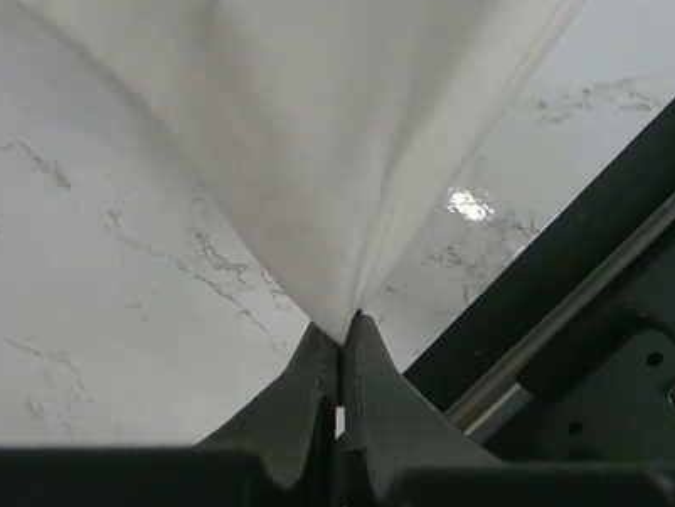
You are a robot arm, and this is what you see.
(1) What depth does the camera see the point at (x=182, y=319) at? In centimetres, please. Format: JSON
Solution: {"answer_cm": 24.1}
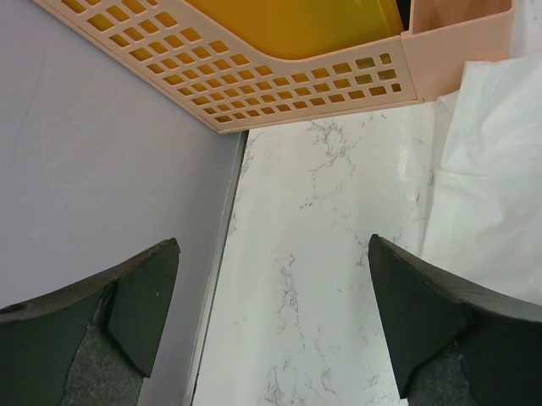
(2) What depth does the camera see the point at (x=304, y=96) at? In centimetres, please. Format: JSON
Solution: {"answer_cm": 33.7}
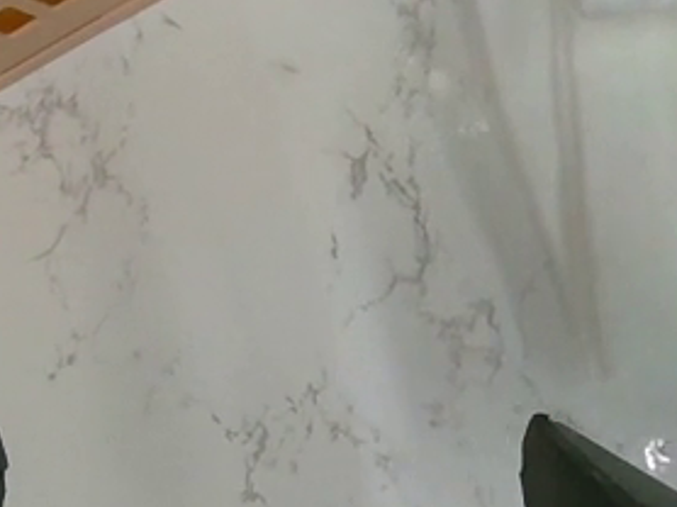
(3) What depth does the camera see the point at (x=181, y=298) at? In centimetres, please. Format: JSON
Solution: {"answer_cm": 29.5}
